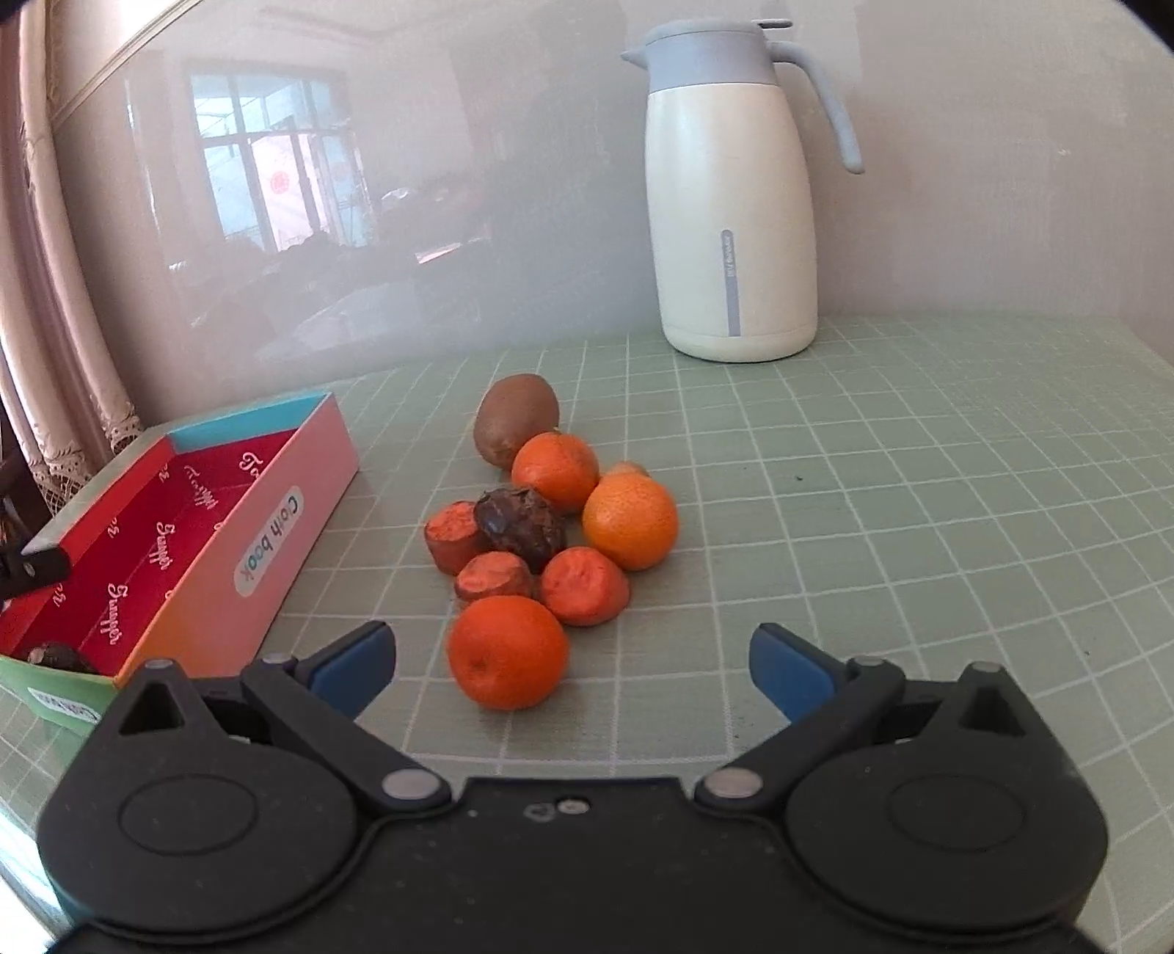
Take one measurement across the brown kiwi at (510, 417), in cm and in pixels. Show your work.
Actual span ≈ 5.3 cm
Edge pixels: (476, 448), (549, 384)
Span in the image = √((549 - 476)² + (448 - 384)²) = 97 px
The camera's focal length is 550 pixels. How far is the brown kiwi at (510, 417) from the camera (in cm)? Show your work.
Distance from the camera = focal length × actual span / span in the image = 550 × 5.3 / 97 = 30.1 cm
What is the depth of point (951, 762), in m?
0.052
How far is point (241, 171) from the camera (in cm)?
42.6
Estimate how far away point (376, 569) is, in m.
0.251
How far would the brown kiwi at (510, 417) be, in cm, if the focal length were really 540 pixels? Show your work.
Distance from the camera = focal length × actual span / span in the image = 540 × 5.3 / 97 = 29.5 cm
